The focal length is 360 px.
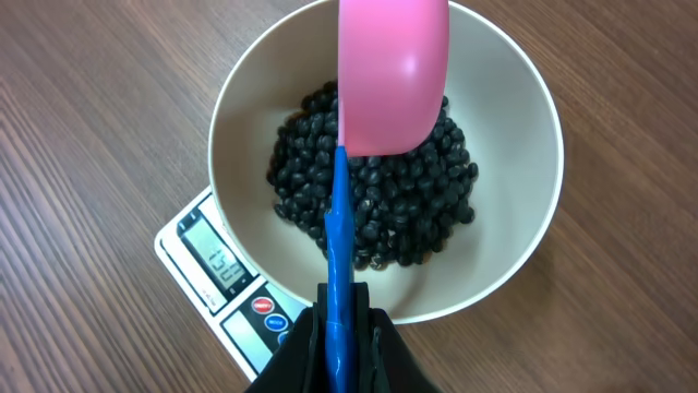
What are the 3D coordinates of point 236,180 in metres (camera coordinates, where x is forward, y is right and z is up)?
(0.185, -0.057, 0.008)

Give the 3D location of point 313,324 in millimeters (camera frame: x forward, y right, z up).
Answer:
(81, -7, -29)

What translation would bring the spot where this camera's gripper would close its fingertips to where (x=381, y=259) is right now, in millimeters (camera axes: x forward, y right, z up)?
(113, 21, -2)

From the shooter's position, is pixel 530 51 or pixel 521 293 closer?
pixel 521 293

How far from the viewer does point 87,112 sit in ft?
0.957

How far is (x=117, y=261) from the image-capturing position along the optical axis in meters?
0.264

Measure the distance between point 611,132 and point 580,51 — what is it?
0.071 m

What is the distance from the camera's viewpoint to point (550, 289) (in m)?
0.246

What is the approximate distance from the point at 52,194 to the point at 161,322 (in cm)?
13.8

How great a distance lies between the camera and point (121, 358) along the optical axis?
0.249 meters

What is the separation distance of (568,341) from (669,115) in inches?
7.50

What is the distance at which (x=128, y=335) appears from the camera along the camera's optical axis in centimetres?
25.2

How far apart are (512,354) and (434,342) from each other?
5.2cm

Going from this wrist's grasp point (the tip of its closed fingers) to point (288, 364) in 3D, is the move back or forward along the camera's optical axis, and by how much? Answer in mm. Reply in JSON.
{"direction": "back", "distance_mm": 31}

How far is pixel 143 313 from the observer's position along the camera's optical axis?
0.255 metres

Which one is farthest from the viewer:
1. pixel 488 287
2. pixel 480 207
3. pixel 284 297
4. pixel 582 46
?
pixel 582 46

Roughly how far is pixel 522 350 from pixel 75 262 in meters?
0.331

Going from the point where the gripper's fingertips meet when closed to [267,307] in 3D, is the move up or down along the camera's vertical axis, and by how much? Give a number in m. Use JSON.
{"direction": "down", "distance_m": 0.038}

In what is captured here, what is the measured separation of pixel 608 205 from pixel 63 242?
1.346 feet

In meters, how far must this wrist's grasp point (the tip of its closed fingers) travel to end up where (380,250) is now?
0.115

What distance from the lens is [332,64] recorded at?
22.2cm

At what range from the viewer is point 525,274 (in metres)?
0.249

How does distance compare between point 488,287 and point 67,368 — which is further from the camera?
point 67,368

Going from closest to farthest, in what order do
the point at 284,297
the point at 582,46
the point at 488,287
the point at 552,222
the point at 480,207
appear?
the point at 488,287, the point at 480,207, the point at 284,297, the point at 552,222, the point at 582,46

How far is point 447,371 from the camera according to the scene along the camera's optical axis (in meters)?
0.238

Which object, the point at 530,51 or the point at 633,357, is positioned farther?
the point at 530,51

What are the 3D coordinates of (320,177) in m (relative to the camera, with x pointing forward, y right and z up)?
(0.203, -0.014, 0.011)
